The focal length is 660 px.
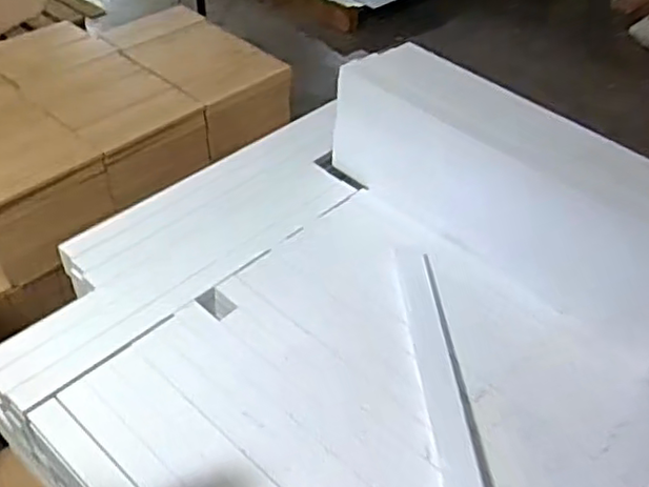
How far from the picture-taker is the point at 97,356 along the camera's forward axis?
43.79 inches

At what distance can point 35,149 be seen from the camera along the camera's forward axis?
1.556m

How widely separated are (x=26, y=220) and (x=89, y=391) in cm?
64.5

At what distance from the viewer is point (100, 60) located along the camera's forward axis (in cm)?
181.4

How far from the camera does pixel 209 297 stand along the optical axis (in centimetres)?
122.7

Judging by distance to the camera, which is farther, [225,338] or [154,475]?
[225,338]

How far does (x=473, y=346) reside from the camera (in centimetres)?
119.7

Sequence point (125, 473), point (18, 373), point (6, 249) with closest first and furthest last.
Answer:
point (125, 473), point (18, 373), point (6, 249)

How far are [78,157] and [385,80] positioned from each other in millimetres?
719

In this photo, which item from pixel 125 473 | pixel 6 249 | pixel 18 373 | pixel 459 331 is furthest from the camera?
pixel 6 249

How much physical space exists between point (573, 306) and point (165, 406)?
713mm

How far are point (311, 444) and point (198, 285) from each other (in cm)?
39.1

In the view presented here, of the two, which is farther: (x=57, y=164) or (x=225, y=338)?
(x=57, y=164)

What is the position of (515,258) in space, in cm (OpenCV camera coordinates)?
(35.5, 2.7, 121.3)

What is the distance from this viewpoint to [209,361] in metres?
1.103

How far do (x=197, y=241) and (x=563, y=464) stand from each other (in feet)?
2.569

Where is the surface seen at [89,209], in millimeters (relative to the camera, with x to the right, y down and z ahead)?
(-576, -81, 1677)

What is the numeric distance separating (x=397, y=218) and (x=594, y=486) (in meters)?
0.637

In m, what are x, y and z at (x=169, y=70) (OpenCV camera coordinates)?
(-0.402, -0.448, 1.783)

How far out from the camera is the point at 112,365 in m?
1.095

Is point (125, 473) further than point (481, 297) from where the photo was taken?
No

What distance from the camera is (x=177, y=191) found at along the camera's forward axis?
54.92 inches

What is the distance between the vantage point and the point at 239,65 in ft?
5.951
